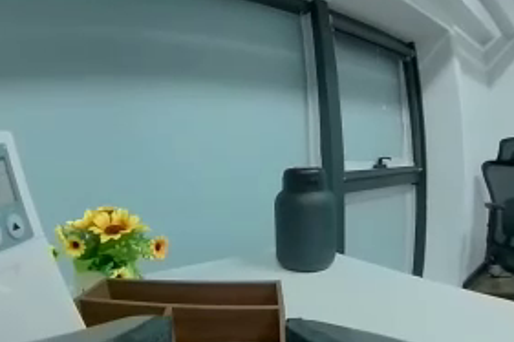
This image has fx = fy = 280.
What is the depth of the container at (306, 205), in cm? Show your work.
True span ≈ 12.6 cm
Opposite edges: (275, 220), (335, 220)
Span in the image = 335 − 275 = 60 px
Distance from the camera = focal length × true span / span in the image = 280 × 12.6 / 60 = 58.8 cm
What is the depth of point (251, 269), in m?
0.599
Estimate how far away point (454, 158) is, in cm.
141.9
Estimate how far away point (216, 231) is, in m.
1.073
